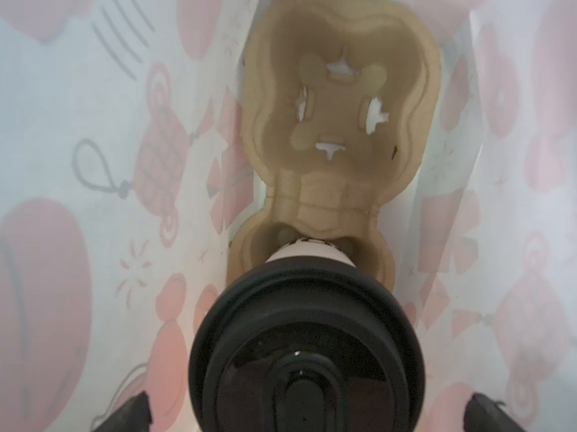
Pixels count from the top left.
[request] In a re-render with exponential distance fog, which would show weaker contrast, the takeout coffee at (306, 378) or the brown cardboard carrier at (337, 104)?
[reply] The brown cardboard carrier.
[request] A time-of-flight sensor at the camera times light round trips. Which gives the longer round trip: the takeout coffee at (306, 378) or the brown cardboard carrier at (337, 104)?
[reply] The brown cardboard carrier.
